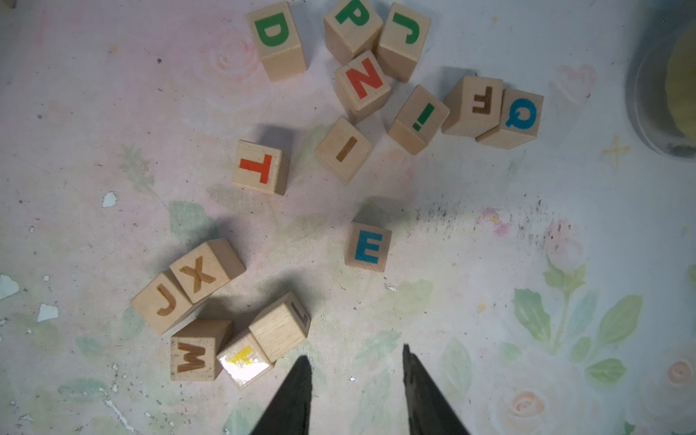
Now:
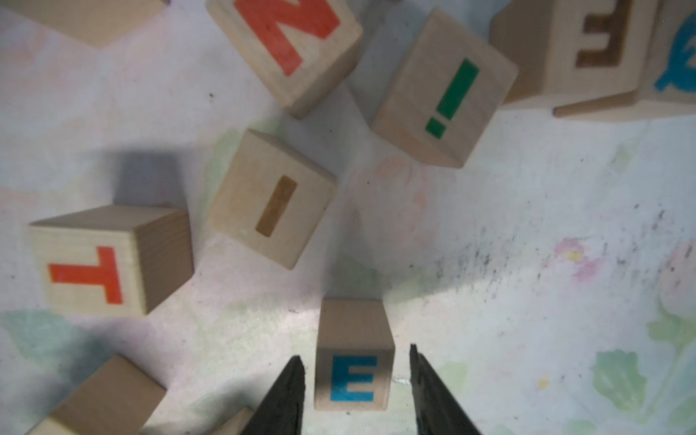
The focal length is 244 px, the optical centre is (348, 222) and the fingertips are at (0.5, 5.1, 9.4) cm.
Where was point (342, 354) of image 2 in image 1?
[365, 230]
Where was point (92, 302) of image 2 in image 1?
[253, 180]
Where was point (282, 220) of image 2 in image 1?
[348, 155]
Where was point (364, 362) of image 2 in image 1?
[375, 237]
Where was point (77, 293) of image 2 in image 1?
[248, 174]
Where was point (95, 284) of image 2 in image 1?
[257, 171]
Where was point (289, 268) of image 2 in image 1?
[346, 178]
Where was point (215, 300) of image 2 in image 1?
[290, 213]
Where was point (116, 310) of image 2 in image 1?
[262, 186]
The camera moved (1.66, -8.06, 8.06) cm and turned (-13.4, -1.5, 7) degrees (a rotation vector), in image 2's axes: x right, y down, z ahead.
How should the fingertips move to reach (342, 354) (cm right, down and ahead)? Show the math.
In image 1: (365, 230)
Lens distortion: small
Without the rotation = (365, 230) rotated by (13.4, 1.5, -7) degrees = (369, 170)
Shift in y = 170 - 354 = -184 px
Pixels from centre = 170 - 222 = -52 px
Depth = (focal length * move down - pixels from centre * move ahead) / shift = (244 * (-8.06) - (-52) * 8.06) / (-184) = (-1966.64 - (-419.12)) / (-184) = -1547.52 / (-184) = 8.4 cm
Right of the camera ~ -0.2 cm
Down from the camera ~ 4.3 cm
Offset = (right, down, depth) - fingertips = (-0.2, 4.3, 8.4) - (0.5, 5.1, 9.4) = (-0.7, -0.8, -1.0) cm
Between the fingers? maybe
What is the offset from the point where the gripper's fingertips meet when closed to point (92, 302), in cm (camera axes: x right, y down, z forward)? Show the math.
In image 1: (253, 180)
Lens distortion: small
Without the rotation = (253, 180) rotated by (13.4, 1.5, -7) degrees = (246, 131)
Shift in y = 131 - 302 = -171 px
Pixels from centre = 131 - 222 = -91 px
Depth = (focal length * move down - pixels from centre * move ahead) / shift = (244 * (-8.06) - (-91) * 8.06) / (-171) = (-1966.64 - (-733.46)) / (-171) = -1233.18 / (-171) = 7.2 cm
Right of the camera ~ -7.5 cm
Down from the camera ~ 2.2 cm
Offset = (right, down, depth) - fingertips = (-7.5, 2.2, 7.2) - (0.5, 5.1, 9.4) = (-8.0, -2.9, -2.2) cm
Between the fingers? no
